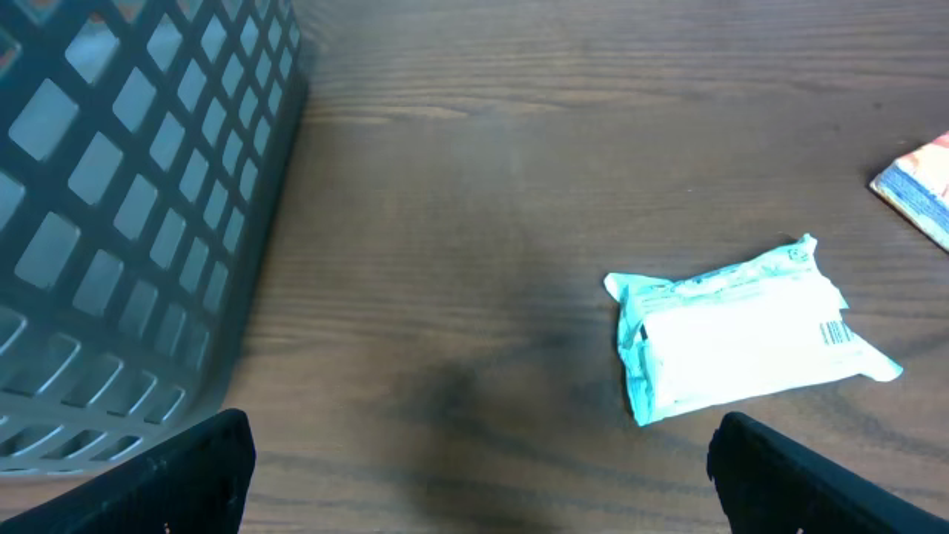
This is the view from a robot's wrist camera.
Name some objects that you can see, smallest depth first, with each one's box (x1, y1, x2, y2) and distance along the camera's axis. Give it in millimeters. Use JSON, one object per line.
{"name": "gray plastic basket", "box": [0, 0, 305, 476], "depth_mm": 196}
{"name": "light blue plastic packet", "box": [605, 234, 903, 426], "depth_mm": 238}

